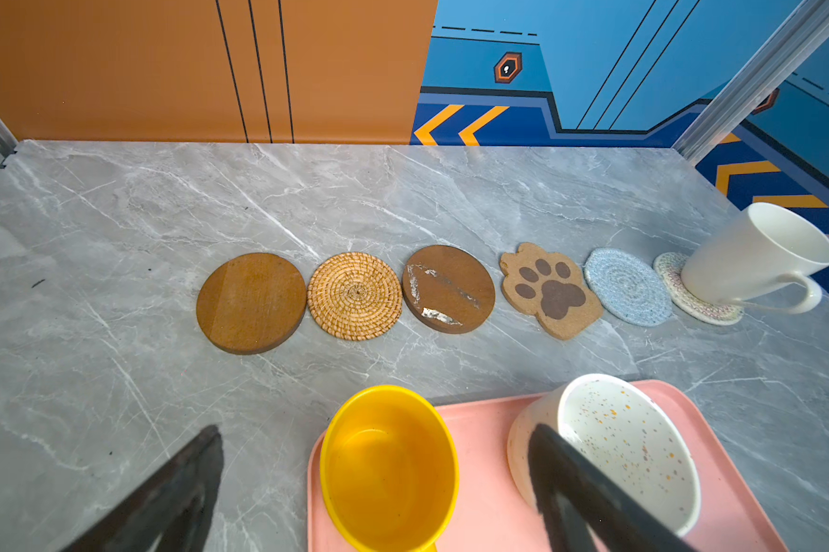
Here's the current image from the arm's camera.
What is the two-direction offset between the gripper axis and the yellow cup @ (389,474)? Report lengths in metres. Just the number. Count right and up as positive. [+0.013, -0.172]
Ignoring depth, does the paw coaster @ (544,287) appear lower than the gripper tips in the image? no
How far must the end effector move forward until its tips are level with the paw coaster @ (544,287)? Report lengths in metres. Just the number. 0.272
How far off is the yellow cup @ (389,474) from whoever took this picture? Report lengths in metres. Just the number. 0.259
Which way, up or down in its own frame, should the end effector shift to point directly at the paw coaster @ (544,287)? down
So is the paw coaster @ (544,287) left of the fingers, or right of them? right
